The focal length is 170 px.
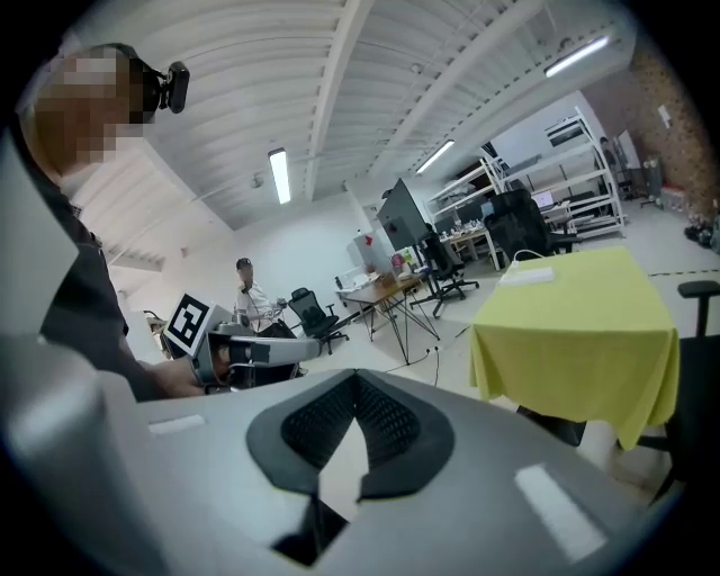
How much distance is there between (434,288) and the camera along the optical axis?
121.95 inches

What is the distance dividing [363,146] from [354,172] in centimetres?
80.0

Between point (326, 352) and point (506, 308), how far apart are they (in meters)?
2.48

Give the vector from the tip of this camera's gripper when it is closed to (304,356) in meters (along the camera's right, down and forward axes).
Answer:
(-0.053, 0.027, 0.069)

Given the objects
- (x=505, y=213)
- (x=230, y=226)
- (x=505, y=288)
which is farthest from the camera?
(x=230, y=226)

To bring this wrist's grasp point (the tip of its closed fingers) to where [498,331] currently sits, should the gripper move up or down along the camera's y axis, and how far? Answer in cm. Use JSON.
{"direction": "down", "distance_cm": 9.1}

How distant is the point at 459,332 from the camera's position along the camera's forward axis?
62.48 inches

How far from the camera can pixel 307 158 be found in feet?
6.45

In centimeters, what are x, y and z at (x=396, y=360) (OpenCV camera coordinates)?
(39.7, 80.7, 167.6)

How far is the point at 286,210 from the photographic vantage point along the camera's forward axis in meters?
3.15

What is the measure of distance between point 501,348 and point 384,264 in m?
2.85

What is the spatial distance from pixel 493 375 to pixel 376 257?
281.1 centimetres

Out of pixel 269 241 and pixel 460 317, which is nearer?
pixel 460 317

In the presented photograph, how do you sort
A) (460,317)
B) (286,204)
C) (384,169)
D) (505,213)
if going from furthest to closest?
1. (384,169)
2. (286,204)
3. (460,317)
4. (505,213)

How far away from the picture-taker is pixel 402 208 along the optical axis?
187.8 centimetres

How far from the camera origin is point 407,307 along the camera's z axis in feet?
9.47

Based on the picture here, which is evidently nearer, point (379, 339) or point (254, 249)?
point (379, 339)

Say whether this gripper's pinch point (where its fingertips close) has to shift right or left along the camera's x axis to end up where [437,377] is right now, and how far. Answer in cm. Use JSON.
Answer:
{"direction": "right", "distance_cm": 64.7}

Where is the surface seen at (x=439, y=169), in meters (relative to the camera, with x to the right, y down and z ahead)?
(2.195, -3.122, 3.872)

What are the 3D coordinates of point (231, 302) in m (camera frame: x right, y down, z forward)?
(-2.395, 0.345, 2.755)

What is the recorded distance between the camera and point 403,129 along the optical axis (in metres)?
2.19

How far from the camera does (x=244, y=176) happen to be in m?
1.75

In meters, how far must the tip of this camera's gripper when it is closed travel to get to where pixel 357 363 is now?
2.02

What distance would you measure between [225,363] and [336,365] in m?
2.15

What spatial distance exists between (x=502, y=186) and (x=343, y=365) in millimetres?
4095

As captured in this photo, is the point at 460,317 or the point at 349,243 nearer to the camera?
the point at 460,317

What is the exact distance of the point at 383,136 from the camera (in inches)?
94.14
